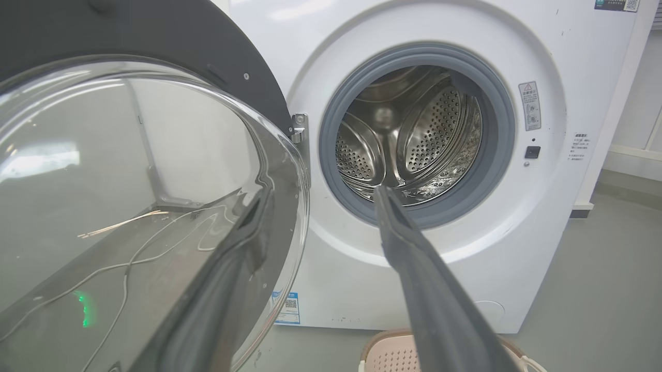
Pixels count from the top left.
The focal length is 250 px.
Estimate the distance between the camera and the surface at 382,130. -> 83.3cm
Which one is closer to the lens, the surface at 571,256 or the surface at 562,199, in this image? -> the surface at 562,199
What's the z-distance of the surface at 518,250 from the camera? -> 50.3cm
